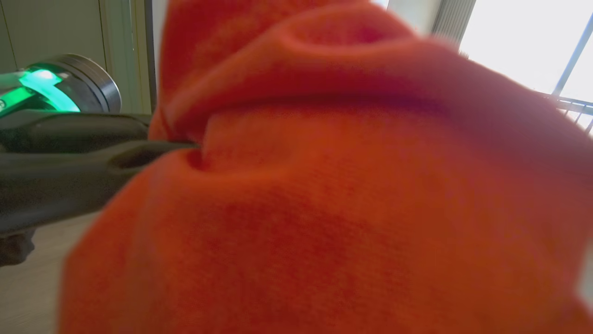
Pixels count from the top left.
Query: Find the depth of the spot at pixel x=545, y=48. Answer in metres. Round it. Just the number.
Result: 2.33
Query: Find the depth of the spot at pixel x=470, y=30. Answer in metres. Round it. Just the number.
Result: 2.71
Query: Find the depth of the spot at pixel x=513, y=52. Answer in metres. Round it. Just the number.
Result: 2.52
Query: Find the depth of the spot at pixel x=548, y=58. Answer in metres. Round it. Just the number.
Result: 2.34
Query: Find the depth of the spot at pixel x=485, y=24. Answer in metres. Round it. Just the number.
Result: 2.61
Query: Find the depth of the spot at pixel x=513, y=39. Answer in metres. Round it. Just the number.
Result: 2.49
